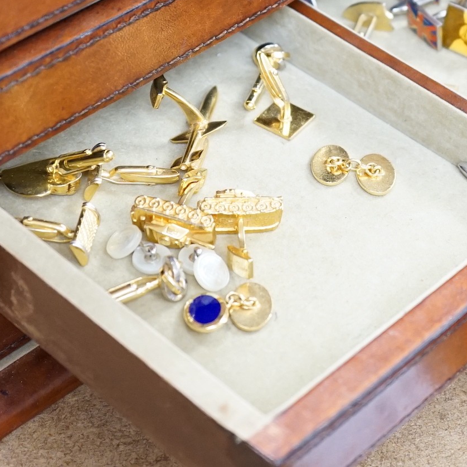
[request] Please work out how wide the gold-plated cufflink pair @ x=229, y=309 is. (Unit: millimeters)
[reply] Approximately 11 millimeters.
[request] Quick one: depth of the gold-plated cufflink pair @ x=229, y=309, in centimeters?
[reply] Roughly 62.0 centimeters from the viewpoint.
